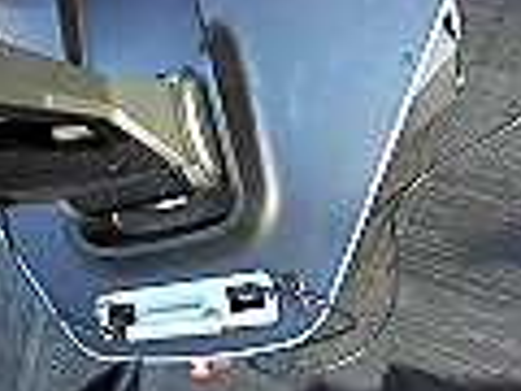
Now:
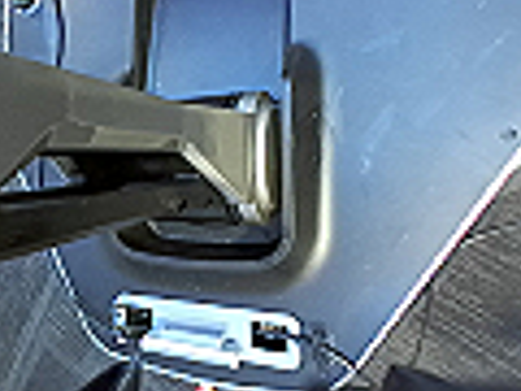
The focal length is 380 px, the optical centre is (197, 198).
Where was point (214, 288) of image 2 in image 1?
[187, 266]
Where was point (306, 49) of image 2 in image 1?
[219, 27]
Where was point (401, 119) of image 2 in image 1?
[314, 68]
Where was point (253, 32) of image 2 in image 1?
[173, 26]
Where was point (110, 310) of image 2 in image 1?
[93, 315]
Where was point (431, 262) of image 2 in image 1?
[369, 188]
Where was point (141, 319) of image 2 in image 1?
[124, 314]
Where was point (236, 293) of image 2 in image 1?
[207, 264]
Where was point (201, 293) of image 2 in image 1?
[175, 273]
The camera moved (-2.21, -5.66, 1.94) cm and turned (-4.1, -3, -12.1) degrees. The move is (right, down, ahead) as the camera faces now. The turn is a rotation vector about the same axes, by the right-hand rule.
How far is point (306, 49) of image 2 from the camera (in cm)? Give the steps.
In image 1: (219, 27)
Lens distortion: small
Without the rotation = (219, 27) rotated by (4.1, 3, 12.1) degrees = (280, 3)
Parallax in y = 3 - 49 = -46 px
Pixels from centre = 3 - 198 = -195 px
Depth = (focal length * move down - pixels from centre * move ahead) / parallax = (380 * (-5.66) - (-195) * 1.94) / (-46) = (-2150.8 - (-378.3)) / (-46) = -1772.5 / (-46) = 38.5 cm
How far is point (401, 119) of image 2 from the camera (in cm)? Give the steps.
In image 1: (314, 68)
Lens distortion: small
Without the rotation = (314, 68) rotated by (4.1, 3, 12.1) degrees = (368, 65)
Parallax in y = 65 - 119 = -54 px
Pixels from centre = 65 - 198 = -133 px
Depth = (focal length * move down - pixels from centre * move ahead) / parallax = (380 * (-5.66) - (-133) * 1.94) / (-54) = (-2150.8 - (-258.02)) / (-54) = -1892.78 / (-54) = 35.1 cm
